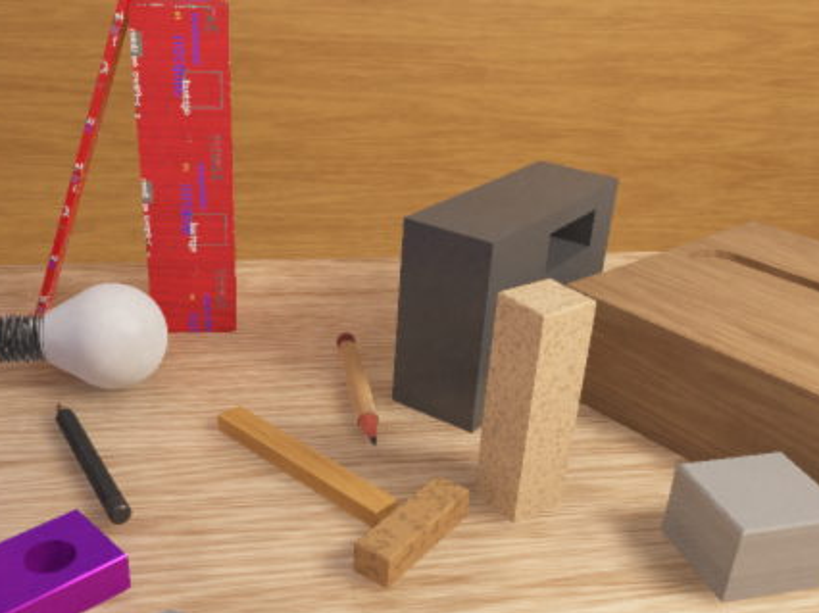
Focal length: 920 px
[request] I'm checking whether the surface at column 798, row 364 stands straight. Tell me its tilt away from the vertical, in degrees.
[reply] 90
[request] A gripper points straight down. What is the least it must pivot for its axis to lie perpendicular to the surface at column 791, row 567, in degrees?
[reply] 90
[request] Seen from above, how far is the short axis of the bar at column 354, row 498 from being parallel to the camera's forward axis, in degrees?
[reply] 42
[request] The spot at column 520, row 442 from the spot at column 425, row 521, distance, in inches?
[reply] 2
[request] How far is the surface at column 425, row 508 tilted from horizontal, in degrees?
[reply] 1
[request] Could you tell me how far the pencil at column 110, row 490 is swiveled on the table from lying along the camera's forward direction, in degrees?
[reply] 35
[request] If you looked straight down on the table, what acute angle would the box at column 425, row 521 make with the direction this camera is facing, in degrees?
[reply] 33
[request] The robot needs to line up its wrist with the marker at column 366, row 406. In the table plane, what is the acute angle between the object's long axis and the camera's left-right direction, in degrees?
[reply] 79
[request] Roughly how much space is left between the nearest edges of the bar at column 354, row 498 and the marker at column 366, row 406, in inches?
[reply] 1
